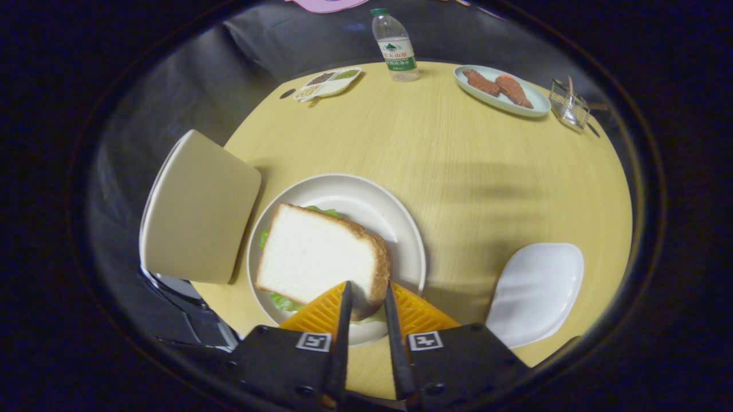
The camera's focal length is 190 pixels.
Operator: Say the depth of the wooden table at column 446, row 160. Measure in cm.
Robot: 21.1 cm
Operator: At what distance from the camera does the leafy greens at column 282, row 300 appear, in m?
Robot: 0.168 m
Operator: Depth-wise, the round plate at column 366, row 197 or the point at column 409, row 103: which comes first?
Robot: The round plate at column 366, row 197
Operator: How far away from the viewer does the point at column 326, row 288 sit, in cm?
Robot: 14.1 cm
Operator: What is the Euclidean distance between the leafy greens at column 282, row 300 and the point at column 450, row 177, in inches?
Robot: 9.8 in
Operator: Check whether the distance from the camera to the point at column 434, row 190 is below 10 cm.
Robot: No
